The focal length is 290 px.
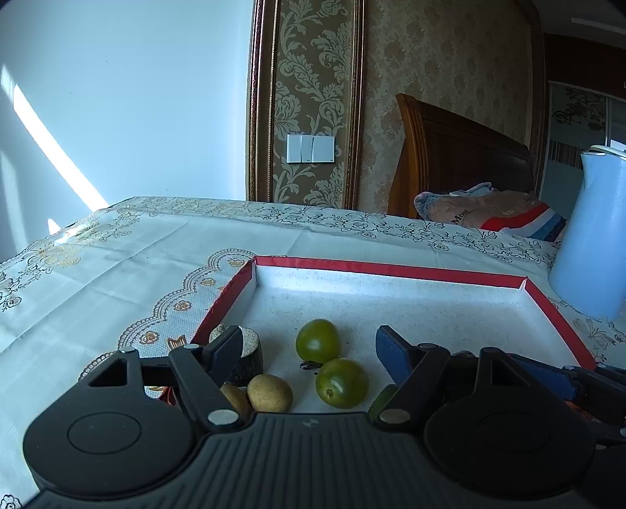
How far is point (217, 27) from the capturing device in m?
0.618

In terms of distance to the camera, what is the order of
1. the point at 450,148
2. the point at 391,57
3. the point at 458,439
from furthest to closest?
1. the point at 450,148
2. the point at 391,57
3. the point at 458,439

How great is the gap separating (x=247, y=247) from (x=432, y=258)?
0.864 feet

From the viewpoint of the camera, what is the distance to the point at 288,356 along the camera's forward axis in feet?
0.716

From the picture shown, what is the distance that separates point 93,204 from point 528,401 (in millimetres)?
947

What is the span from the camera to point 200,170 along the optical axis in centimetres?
79.1

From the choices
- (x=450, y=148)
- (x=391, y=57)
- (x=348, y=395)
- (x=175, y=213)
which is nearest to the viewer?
(x=348, y=395)

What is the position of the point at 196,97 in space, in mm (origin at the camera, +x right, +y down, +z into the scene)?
(-321, -463, 694)

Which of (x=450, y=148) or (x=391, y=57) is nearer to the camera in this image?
(x=391, y=57)

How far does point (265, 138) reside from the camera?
0.797 m

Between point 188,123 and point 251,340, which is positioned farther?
point 188,123

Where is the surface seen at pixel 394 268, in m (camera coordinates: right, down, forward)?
(0.087, 0.008, 0.290)

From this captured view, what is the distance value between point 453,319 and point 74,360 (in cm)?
35.2

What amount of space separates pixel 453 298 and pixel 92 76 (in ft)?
3.180

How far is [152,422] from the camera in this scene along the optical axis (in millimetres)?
52

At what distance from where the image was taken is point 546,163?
94.87 inches

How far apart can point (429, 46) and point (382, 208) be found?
855 millimetres

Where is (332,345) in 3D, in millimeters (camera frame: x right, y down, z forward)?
(16, 60, 202)

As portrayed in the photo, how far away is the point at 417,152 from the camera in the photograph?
1.051 m

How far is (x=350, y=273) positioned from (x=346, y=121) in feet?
2.638

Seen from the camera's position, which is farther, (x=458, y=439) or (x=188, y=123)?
(x=188, y=123)

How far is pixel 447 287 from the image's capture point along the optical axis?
0.285 m

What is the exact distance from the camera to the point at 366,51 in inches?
34.59
